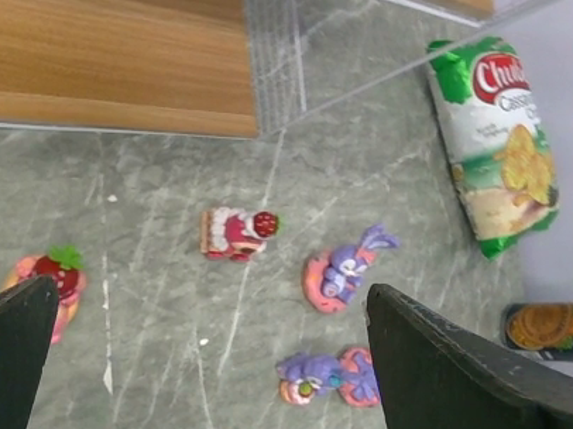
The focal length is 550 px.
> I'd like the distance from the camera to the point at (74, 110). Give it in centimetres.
Approximately 40.9 centimetres
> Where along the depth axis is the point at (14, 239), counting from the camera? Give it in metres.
Approximately 0.379 metres
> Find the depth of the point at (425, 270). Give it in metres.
Approximately 0.664 metres
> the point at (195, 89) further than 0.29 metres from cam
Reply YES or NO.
YES
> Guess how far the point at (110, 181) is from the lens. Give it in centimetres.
Approximately 43.3 centimetres
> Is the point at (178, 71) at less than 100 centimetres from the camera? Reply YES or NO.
YES
